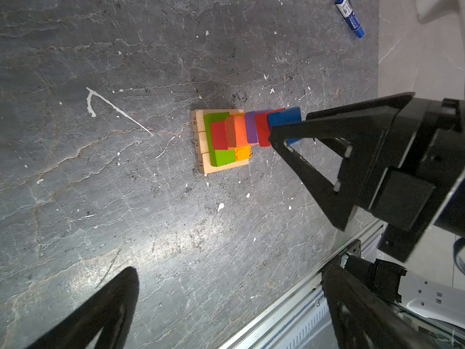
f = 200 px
* **in-plane offset from the gripper's centerline to the red-orange block at (236, 129) (mm):** right 5 and up 30
* **fingertip plane to the red-orange block at (236, 129) (mm):** 130
